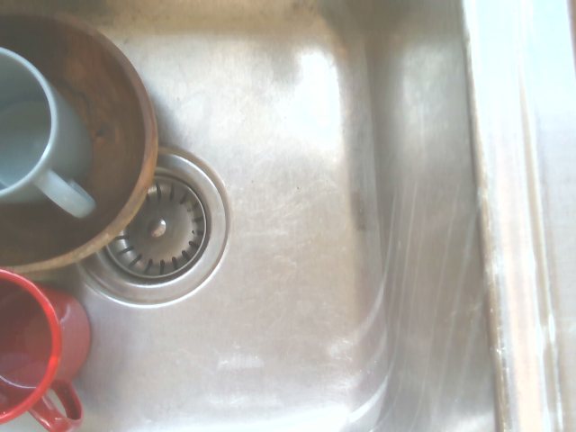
Need depth of the surface at (346, 265) from the camera. Answer in mm. A rough figure will do. Depth: 399mm.
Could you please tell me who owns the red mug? Sorry, I can't tell from the photo.
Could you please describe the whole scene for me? This is a view looking down into a stainless steel sink with a round drain strainer. On the left, a pale blue-grey mug rests in a brown wooden bowl, and a red mug sits nearby. The rest of the basin is mostly empty, with shiny reflections on the metal.
is the sink at (297, 207) further away than 200mm from cam
Answer yes or no. yes
Estimate the camera's range to the brown bowl at (118, 118). Answer in mm. A rough figure will do. That's 390mm.
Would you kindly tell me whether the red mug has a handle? Yes, the red mug has a handle.
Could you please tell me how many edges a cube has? Twelve edges.
Estimate how far the surface at (261, 149) lies from the red cup at (36, 352) in the physical scene. Answer in mm. A rough figure will do. They're about 206mm apart.
